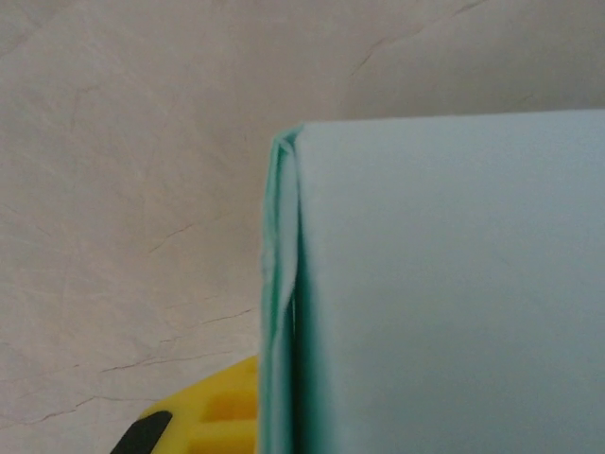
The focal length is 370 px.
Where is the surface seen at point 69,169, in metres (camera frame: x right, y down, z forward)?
(-0.059, -0.015, 0.096)

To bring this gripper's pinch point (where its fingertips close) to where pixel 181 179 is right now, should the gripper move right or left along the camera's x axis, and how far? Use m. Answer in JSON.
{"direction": "left", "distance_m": 0.031}

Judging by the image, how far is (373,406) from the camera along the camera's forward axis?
5.5cm

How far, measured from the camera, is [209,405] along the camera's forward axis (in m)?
0.07

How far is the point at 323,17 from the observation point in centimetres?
8.0

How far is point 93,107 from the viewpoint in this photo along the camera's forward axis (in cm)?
8.8

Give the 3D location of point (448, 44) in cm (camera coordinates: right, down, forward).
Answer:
(3.4, -4.2, 8.3)

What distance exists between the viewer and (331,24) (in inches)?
3.18

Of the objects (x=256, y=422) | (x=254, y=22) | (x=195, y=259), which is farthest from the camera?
(x=195, y=259)

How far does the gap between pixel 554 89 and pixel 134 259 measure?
0.396 feet

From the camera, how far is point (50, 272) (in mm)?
112

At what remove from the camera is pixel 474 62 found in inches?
3.36

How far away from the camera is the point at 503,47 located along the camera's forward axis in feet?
0.28

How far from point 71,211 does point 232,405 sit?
2.78 inches

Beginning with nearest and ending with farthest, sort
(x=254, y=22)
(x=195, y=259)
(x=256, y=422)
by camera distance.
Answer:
(x=256, y=422) < (x=254, y=22) < (x=195, y=259)

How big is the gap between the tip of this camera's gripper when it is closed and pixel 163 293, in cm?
5.2

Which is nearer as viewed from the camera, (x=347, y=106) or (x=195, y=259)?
(x=347, y=106)

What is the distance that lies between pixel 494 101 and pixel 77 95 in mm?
100

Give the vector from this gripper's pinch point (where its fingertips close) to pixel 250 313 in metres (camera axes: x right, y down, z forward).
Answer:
(-0.016, -0.007, 0.029)

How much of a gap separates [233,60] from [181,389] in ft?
0.39

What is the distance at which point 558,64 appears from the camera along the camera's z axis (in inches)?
3.39

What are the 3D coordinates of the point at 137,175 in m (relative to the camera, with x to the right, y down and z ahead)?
(-0.042, -0.014, 0.097)

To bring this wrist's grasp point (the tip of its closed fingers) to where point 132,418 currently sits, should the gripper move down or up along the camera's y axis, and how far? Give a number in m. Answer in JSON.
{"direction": "down", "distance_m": 0.041}

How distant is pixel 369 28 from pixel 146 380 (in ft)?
0.44

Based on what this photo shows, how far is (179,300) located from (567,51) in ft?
0.40

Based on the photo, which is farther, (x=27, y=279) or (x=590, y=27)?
(x=27, y=279)
